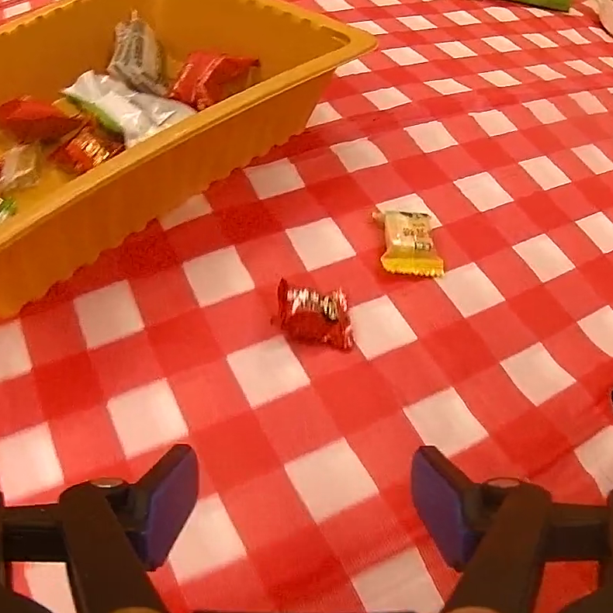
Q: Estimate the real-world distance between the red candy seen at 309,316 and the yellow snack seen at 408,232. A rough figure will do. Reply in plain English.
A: The distance of the red candy seen at 309,316 from the yellow snack seen at 408,232 is about 8cm.
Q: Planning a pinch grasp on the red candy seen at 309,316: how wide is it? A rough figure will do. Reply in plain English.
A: To fit around the red candy seen at 309,316, the fingers should spread 2cm.
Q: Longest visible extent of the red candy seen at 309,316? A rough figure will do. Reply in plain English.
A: The estimate for the length of the red candy seen at 309,316 is 3cm.
